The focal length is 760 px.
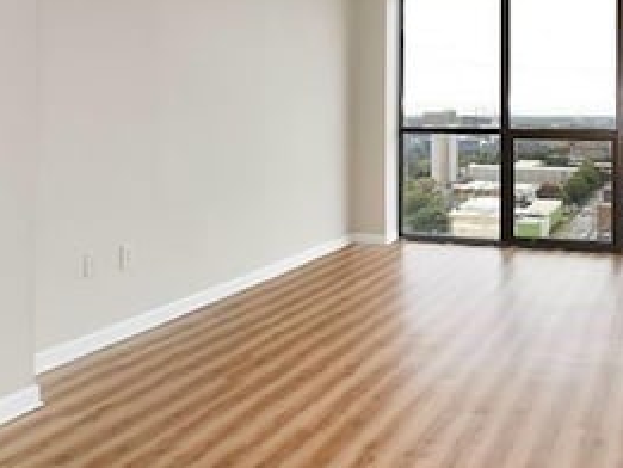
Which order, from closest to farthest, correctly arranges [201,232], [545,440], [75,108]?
1. [545,440]
2. [75,108]
3. [201,232]

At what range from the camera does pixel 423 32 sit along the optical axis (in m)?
7.28

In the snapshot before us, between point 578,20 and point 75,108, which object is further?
point 578,20

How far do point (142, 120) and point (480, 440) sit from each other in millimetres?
2683

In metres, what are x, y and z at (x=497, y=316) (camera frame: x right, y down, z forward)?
(1.16, 0.50, 4.66)

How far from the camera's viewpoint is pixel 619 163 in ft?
21.3

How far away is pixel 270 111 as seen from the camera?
593 centimetres

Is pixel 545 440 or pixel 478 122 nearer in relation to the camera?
pixel 545 440

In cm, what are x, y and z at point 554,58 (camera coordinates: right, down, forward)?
(225, -162, 668)

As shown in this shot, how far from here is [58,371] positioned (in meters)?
3.97

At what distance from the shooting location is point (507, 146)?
699 cm

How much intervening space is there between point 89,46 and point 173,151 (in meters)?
0.93

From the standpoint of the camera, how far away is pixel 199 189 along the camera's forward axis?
16.8 ft

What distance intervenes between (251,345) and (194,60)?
188 cm

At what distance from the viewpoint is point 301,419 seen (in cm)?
323

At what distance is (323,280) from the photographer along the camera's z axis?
583 centimetres

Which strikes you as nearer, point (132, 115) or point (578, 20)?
point (132, 115)

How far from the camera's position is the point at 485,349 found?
13.2 ft

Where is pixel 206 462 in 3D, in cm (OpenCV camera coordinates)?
(-36, 80, 289)

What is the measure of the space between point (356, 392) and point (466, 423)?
576 millimetres

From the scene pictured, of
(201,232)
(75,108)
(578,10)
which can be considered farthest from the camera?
(578,10)

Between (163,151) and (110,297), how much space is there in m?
0.93

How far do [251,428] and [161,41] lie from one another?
250 cm
